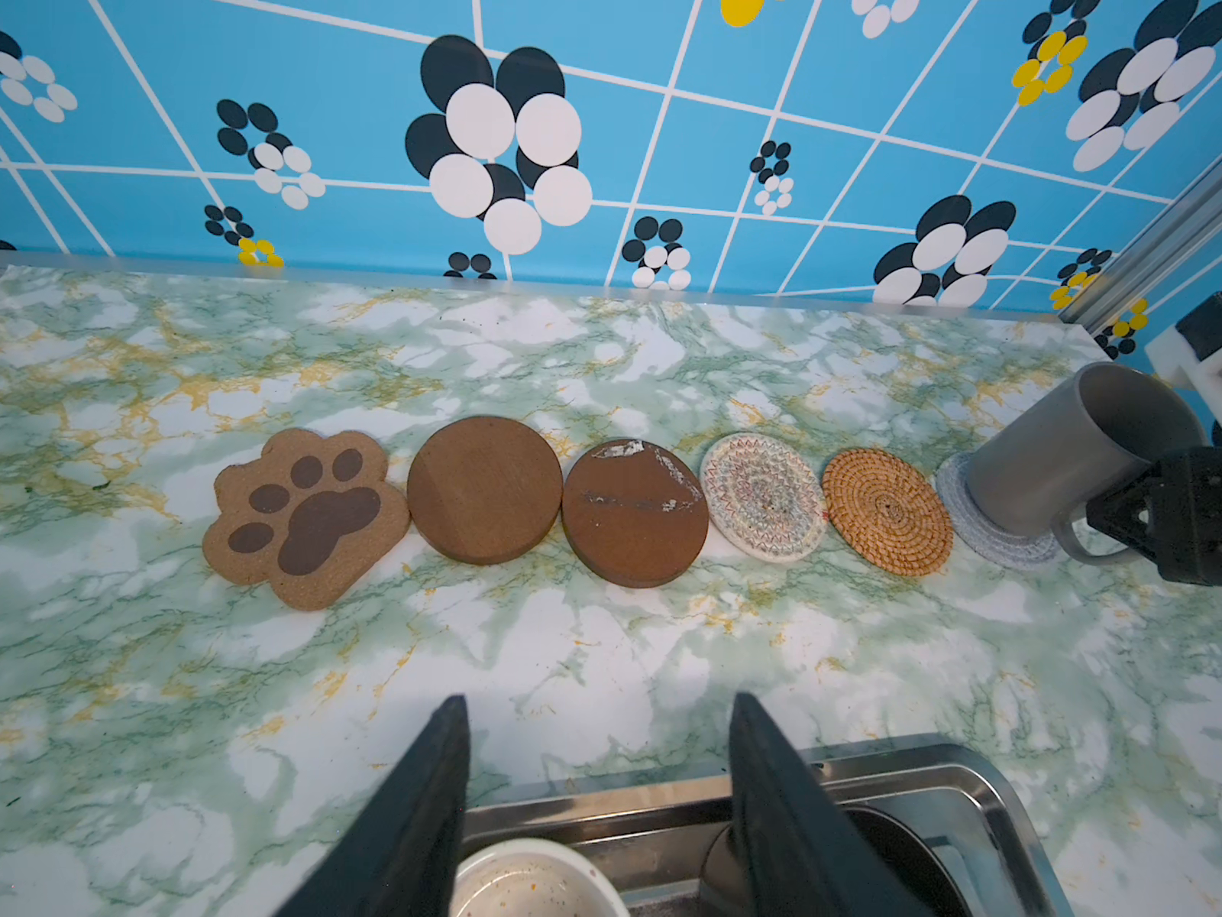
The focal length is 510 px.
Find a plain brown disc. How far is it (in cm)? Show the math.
Position in the image: (486, 485)
Edges: (407, 490), (561, 490)
Apparent size = 561 − 407 = 154 px
Physical size ≈ 10.7 cm
Distance = focal length × physical size / apparent size = 510 × 10.7 / 154 = 35.4 cm
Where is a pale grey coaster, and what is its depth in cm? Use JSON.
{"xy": [1016, 552], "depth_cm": 41.0}
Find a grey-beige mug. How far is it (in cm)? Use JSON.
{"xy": [1041, 472], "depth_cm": 36.7}
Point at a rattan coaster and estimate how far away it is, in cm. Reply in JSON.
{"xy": [888, 513], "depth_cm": 41.4}
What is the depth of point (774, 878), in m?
0.074
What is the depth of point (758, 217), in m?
0.526
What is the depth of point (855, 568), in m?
0.386
